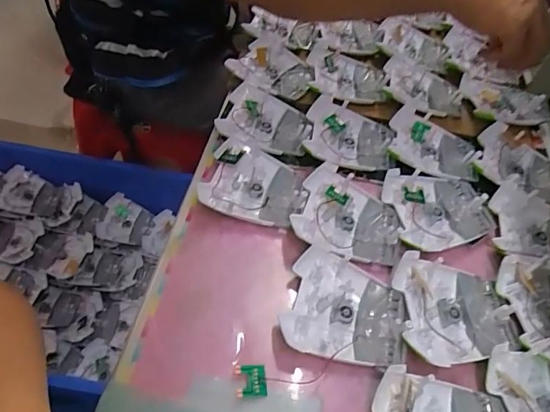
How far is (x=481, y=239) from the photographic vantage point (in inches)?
17.25

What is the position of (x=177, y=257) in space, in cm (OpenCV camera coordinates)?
(-9.0, 4.8, 39.5)

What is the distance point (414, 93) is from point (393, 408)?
390 millimetres

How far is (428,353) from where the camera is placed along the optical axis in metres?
0.356

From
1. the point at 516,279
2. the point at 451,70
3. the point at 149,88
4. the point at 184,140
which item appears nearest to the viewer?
the point at 516,279

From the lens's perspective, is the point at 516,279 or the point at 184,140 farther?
the point at 184,140

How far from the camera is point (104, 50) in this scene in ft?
2.371

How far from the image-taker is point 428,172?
1.552 ft

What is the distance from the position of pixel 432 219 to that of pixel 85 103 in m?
0.702

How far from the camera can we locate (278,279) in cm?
40.5

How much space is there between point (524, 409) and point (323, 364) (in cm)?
15.9

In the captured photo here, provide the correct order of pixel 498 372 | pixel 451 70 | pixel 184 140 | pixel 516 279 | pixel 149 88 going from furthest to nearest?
pixel 184 140 → pixel 149 88 → pixel 451 70 → pixel 516 279 → pixel 498 372

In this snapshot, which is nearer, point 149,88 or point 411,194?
point 411,194

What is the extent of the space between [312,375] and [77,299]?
656 mm

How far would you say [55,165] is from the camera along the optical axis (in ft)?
2.840

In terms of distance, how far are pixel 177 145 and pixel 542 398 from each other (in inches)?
28.87

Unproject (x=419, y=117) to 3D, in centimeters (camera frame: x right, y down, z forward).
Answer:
(18.0, -11.0, 52.5)

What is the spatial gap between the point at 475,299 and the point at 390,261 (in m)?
0.084

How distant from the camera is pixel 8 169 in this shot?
0.880 meters

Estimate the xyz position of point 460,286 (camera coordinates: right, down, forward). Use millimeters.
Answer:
(177, 76, 406)

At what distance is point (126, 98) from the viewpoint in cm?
79.8

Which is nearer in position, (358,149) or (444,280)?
(444,280)

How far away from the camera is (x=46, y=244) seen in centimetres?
86.6
